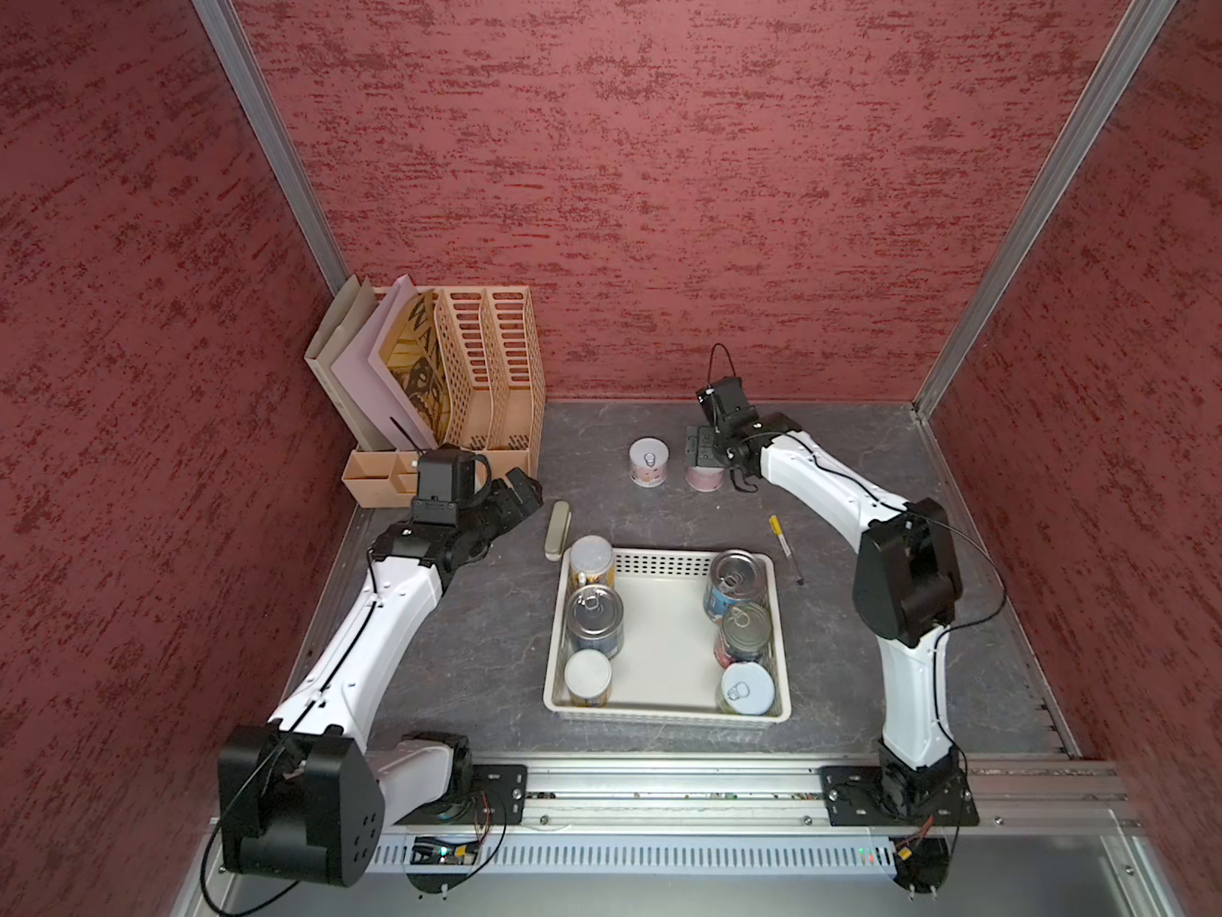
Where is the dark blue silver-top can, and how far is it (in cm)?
(593, 610), 81.5 cm
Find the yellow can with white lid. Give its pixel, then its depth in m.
(591, 562), 0.827 m
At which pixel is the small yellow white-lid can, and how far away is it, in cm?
(587, 675), 78.6 cm
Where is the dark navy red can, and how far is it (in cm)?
(747, 635), 79.8 cm
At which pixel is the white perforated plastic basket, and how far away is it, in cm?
(666, 668), 87.6 cm
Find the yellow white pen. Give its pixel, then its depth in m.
(776, 523), 1.028 m
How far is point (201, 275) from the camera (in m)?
0.709
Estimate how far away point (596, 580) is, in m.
0.831
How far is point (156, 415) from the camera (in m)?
0.645
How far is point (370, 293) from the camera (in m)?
1.022
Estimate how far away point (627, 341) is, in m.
1.147
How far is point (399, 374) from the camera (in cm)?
94.5
